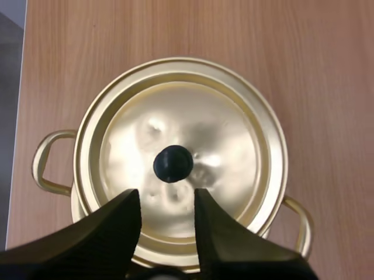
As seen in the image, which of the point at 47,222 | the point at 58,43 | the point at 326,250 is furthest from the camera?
the point at 58,43

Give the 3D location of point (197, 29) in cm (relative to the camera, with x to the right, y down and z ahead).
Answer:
(0.7, -13.4, 27.7)

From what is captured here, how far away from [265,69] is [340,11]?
11.4cm

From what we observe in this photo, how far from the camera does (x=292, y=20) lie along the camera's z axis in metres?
0.270

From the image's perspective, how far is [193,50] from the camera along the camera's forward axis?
274mm

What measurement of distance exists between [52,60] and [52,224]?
0.201 meters

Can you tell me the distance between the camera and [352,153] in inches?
9.69

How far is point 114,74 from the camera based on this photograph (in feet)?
0.910

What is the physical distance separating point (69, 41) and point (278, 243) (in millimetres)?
346

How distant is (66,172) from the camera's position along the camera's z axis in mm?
265

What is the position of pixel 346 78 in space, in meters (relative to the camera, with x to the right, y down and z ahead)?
(0.178, -0.069, 0.257)

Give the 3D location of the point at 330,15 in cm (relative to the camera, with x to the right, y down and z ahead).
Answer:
(16.6, -14.8, 26.8)

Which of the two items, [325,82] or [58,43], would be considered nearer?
[325,82]

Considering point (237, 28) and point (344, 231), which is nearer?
point (344, 231)

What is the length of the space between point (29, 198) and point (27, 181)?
20 millimetres

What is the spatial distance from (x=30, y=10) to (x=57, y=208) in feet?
0.854

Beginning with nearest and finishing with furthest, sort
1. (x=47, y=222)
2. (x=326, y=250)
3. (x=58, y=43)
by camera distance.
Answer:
1. (x=326, y=250)
2. (x=47, y=222)
3. (x=58, y=43)

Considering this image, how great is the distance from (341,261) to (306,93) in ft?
0.602

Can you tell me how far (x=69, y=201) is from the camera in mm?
261

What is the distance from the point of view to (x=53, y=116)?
27.6 cm

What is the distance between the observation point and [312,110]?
25.5 cm

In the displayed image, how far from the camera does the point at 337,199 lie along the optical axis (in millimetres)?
241
